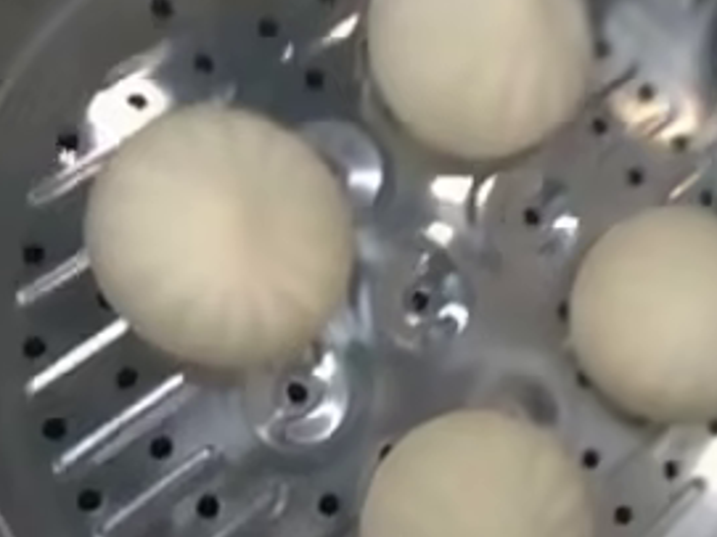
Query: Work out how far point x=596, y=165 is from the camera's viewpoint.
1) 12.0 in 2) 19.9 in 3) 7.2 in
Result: 1)
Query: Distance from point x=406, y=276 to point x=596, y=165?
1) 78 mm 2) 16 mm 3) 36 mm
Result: 1)
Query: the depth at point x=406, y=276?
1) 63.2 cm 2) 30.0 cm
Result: 2)
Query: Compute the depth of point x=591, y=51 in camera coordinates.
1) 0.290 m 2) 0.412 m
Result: 1)
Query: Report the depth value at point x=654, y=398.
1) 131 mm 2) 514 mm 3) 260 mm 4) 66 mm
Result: 3)
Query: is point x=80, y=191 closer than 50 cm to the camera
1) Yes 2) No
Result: 1)
